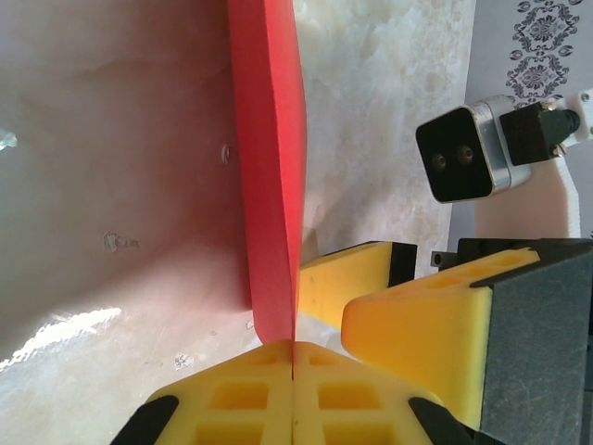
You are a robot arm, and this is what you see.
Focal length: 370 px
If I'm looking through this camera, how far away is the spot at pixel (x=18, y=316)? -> Its depth is about 8.7 centimeters.
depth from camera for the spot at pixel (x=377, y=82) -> Roughly 23.5 centimeters from the viewpoint.
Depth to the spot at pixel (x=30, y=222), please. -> That's 8.5 centimeters.
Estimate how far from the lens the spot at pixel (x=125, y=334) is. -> Roughly 11.2 centimeters from the viewpoint.
